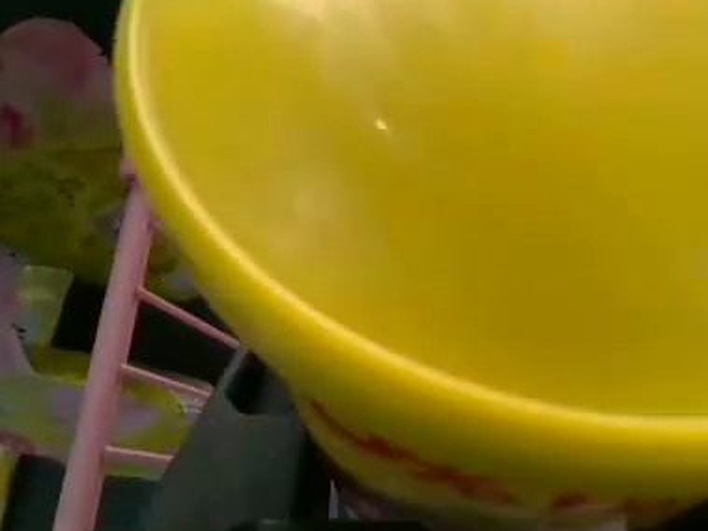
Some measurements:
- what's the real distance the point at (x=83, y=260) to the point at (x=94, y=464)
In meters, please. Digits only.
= 0.254
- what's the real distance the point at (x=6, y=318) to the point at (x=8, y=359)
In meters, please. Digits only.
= 0.018
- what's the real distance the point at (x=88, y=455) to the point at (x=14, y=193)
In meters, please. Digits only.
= 0.209
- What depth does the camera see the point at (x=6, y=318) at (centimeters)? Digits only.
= 21.3
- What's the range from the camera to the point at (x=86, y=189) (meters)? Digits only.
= 0.308
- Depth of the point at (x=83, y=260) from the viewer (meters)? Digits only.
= 0.375
